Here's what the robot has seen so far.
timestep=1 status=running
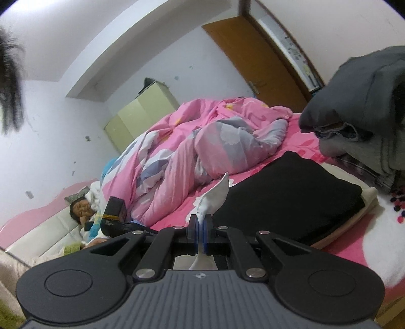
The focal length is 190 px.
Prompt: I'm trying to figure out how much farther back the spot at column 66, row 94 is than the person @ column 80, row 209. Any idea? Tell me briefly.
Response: Around 0.77 m, I think.

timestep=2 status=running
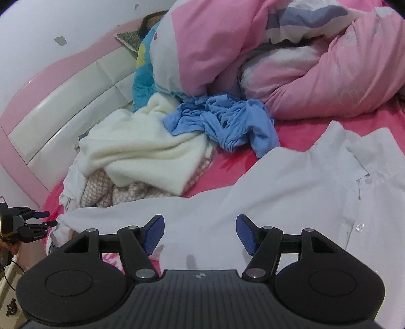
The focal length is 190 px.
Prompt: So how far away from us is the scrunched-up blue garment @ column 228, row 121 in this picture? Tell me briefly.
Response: The camera is 0.35 m from the scrunched-up blue garment @ column 228, row 121.

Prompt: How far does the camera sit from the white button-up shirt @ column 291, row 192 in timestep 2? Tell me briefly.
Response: That's 0.23 m.

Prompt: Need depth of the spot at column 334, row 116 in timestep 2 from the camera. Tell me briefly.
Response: Its depth is about 0.29 m.

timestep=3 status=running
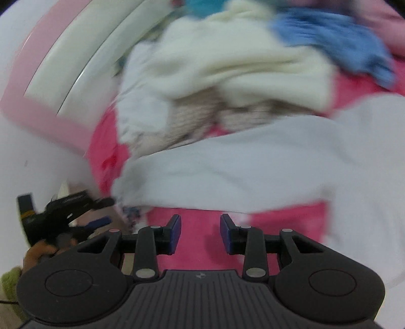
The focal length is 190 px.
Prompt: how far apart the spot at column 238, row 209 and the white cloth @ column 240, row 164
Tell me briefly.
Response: I'd say 0.07 m.

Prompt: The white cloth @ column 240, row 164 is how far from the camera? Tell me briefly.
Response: 0.27 m.

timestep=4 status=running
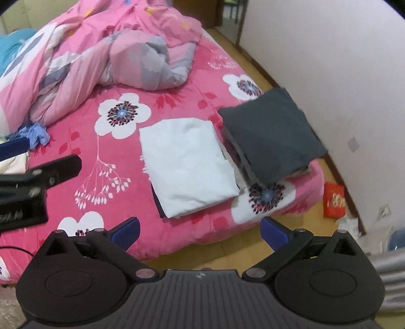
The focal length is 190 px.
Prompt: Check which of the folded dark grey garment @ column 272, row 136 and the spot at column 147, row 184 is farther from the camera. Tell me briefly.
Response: Probably the spot at column 147, row 184.

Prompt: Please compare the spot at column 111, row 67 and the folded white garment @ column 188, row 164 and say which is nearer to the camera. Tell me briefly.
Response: Closer: the folded white garment @ column 188, row 164

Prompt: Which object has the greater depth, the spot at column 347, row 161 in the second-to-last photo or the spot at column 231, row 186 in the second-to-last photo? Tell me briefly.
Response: I'd go with the spot at column 231, row 186 in the second-to-last photo.

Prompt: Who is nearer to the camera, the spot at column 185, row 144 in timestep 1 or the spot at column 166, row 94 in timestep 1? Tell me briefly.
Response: The spot at column 185, row 144 in timestep 1 is nearer.

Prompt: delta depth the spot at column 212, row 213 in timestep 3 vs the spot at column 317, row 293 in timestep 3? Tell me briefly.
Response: The spot at column 212, row 213 in timestep 3 is 0.25 m farther back.

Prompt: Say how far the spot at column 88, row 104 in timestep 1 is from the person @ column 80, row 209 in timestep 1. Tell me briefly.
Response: I get 1.94 m.

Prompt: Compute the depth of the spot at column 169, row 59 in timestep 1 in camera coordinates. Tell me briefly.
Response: Its depth is about 2.31 m.

